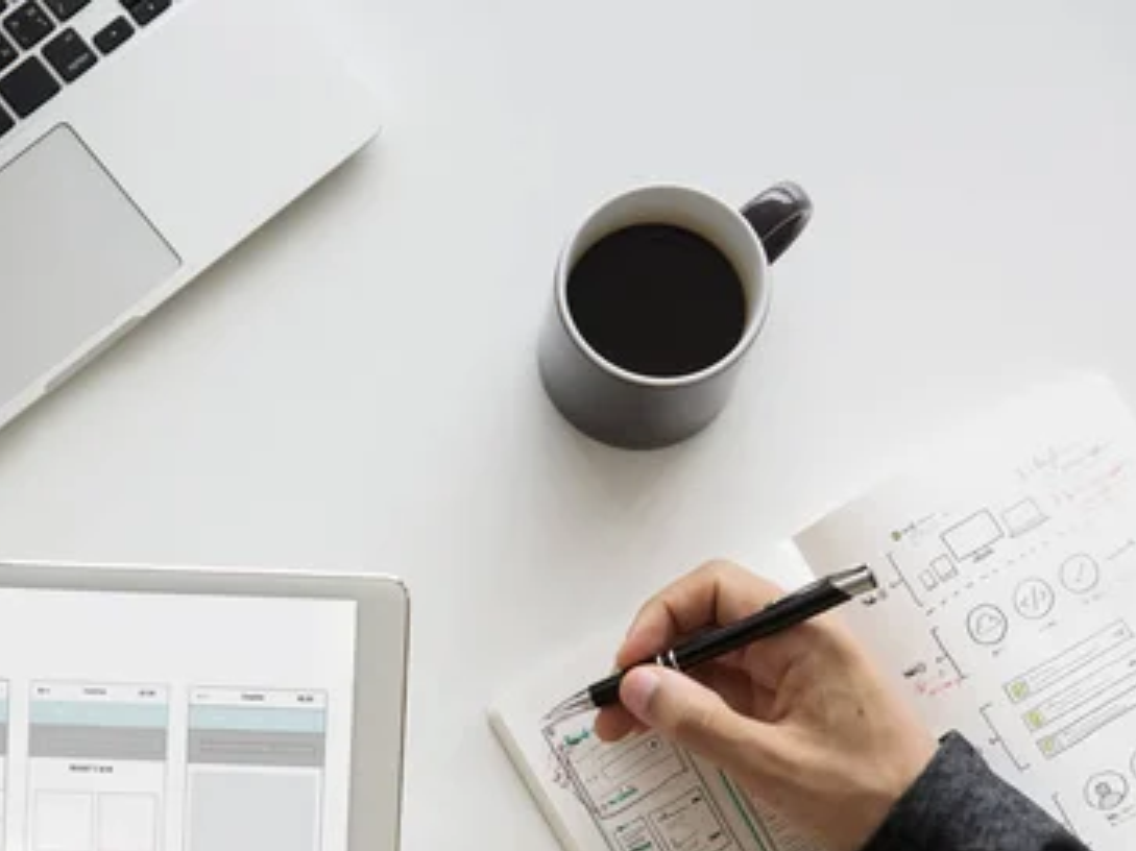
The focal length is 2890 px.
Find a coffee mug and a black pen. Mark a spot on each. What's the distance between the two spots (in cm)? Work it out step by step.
Coffee mug: pixel (661, 308), depth: about 109.5 cm
Black pen: pixel (730, 636), depth: about 108.8 cm
Difference in the image plane: about 12.7 cm
Depth difference = 109.5 - 108.8 = 0.7 cm
Straight-line distance = sqrt(difference in the image plane^2 + depth difference^2) = sqrt(12.7^2 + 0.7^2) = 12.7 cm
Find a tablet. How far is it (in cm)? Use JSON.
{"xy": [95, 777], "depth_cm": 111.3}
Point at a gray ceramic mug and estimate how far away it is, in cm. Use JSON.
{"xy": [665, 395], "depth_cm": 108.4}
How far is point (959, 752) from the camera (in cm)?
110.0
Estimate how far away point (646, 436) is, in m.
1.130
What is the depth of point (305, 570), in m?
1.128
